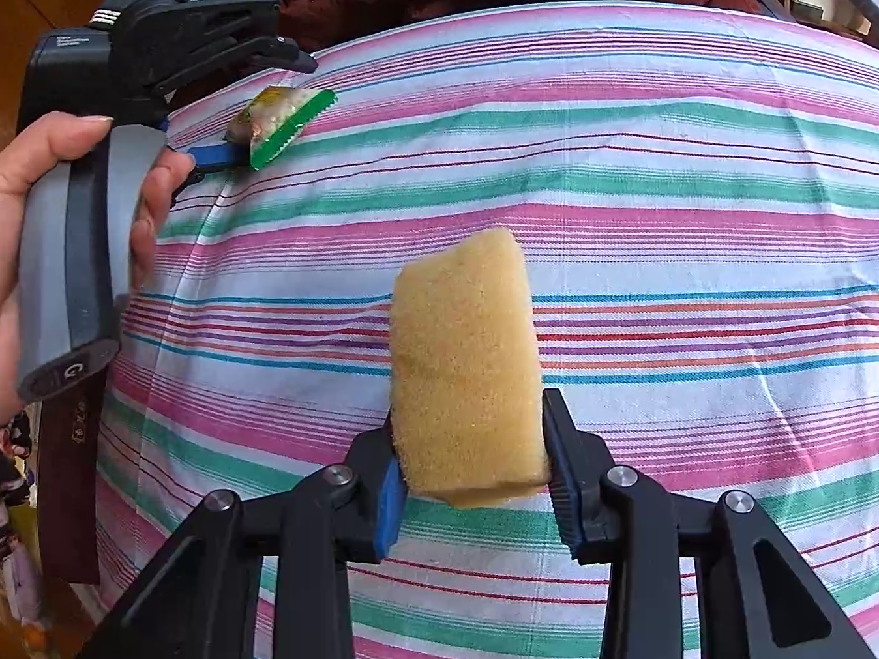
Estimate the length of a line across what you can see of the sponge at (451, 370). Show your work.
Real size ≈ 3.3 cm
Edges: (391, 375), (539, 363)
Size in pixels = √((539 − 391)² + (375 − 363)²) = 148 px
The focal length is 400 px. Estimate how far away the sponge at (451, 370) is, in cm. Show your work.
Distance from the camera = focal length × real size ÷ size in pixels = 400 × 3.3 ÷ 148 = 8.9 cm
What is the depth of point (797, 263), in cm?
12.6
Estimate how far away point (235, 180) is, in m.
0.229
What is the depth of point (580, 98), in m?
0.184
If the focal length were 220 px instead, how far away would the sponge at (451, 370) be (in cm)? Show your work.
Distance from the camera = focal length × real size ÷ size in pixels = 220 × 3.3 ÷ 148 = 4.9 cm
